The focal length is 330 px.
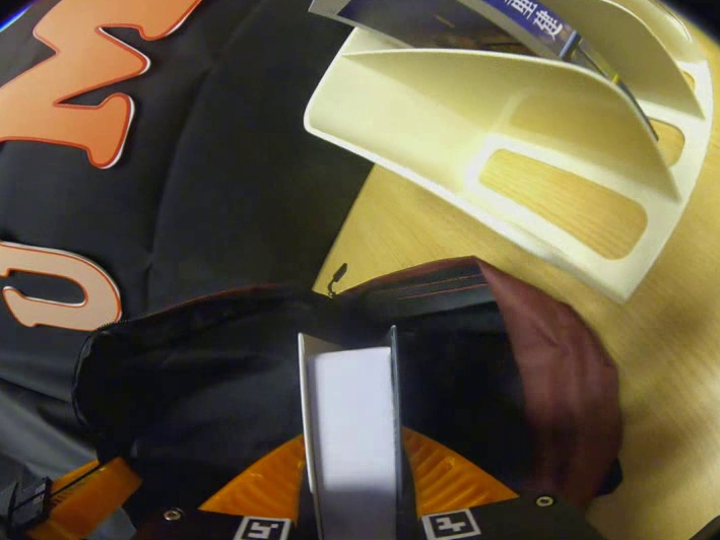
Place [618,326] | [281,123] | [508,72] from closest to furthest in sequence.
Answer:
1. [618,326]
2. [508,72]
3. [281,123]

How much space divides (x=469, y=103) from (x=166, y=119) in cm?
35.7

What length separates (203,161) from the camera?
38.8 centimetres

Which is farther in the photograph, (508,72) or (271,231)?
(271,231)

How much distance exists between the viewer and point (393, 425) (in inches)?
3.76

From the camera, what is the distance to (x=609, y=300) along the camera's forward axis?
16.5cm

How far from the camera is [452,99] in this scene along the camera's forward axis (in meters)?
0.270

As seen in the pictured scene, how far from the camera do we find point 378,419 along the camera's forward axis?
0.096 m

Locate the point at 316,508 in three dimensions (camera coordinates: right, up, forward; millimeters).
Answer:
(-12, -82, 73)

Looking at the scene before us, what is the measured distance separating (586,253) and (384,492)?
0.208 metres

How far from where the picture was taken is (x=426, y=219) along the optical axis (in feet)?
1.254

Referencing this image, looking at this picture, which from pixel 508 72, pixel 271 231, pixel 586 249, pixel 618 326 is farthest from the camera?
pixel 271 231

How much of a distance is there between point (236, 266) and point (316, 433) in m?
0.484

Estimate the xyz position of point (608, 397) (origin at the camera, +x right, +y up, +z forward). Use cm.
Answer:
(14.4, -7.7, 13.1)

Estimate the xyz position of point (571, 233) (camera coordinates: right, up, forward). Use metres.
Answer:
(0.156, 0.033, 0.202)

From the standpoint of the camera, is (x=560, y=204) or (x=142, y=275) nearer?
(x=560, y=204)

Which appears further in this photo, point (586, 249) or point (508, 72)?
point (508, 72)

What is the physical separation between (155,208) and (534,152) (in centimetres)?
47.3

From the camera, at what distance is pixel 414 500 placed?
7.4 centimetres

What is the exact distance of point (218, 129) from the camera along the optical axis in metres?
0.367

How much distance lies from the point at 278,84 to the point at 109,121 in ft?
0.755

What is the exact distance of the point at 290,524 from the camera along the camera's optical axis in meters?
0.058

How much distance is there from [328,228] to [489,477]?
0.534m
